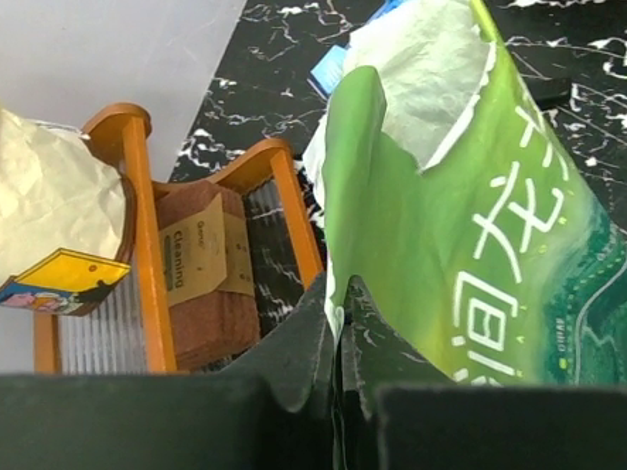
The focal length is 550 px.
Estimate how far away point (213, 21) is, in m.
0.633
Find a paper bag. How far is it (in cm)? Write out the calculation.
Position in the image: (21, 220)
Endpoints: (2, 305), (28, 120)
Span in the image = √((28 - 2)² + (305 - 120)²) = 187 px
Physical span ≈ 11.8 cm
Distance from the camera = focal length · physical span / span in the image = 550 · 11.8 / 187 = 34.7 cm
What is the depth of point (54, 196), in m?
0.337
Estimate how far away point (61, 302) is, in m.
0.370
